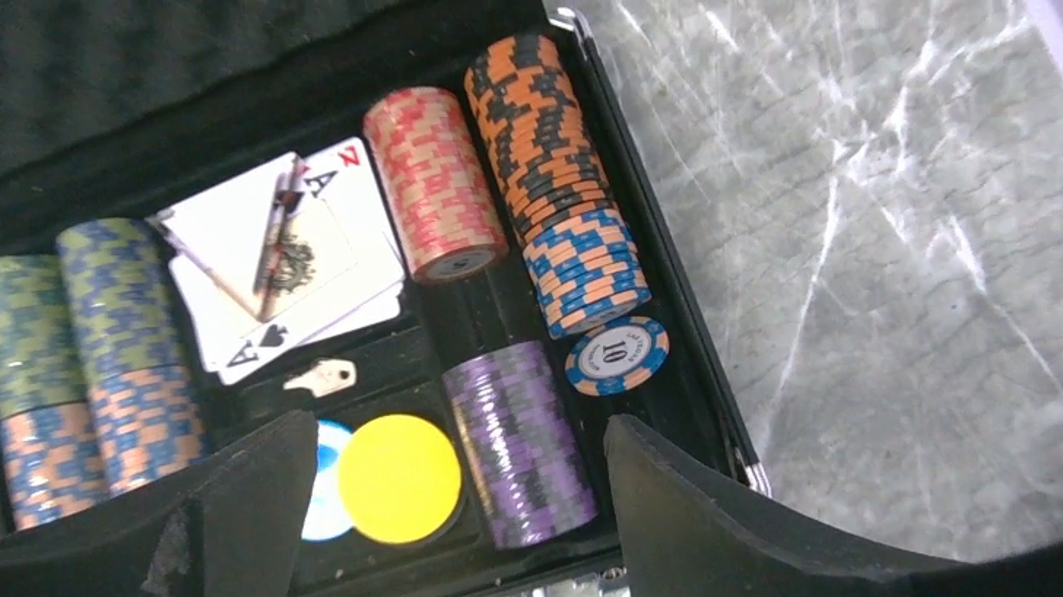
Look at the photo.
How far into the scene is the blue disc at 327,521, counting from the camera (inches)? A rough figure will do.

10 inches, roughly.

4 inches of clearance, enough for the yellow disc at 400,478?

yes

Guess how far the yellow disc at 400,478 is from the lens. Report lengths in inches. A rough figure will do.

It's roughly 10 inches from the lens.

